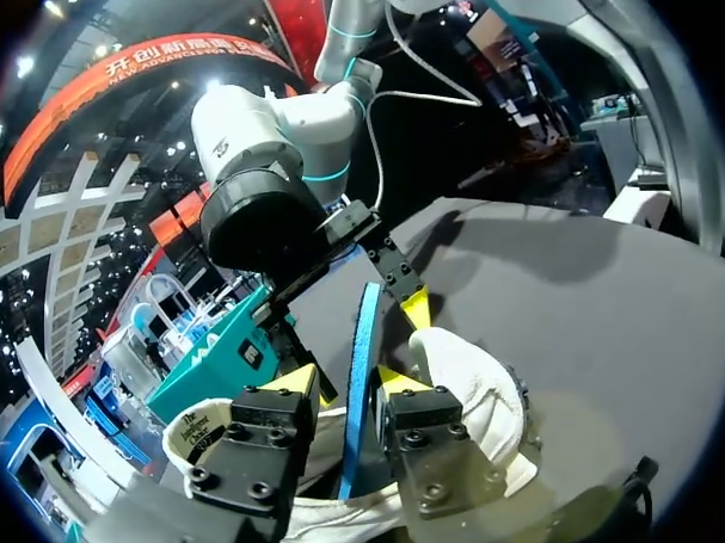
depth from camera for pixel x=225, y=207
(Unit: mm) I'd say 124 millimetres.
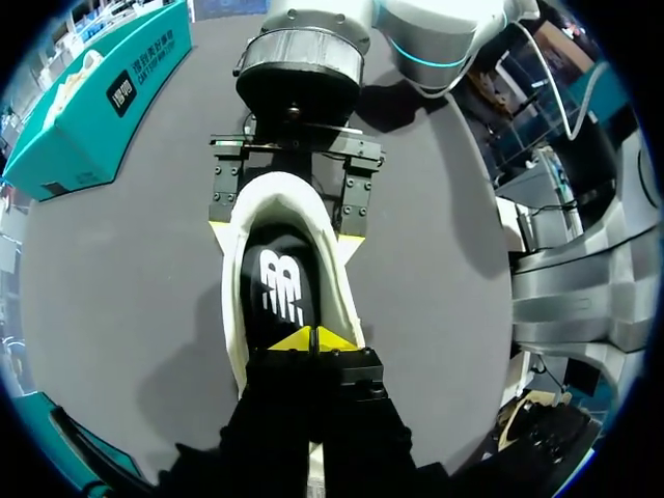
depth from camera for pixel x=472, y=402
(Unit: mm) I'd say 212 millimetres.
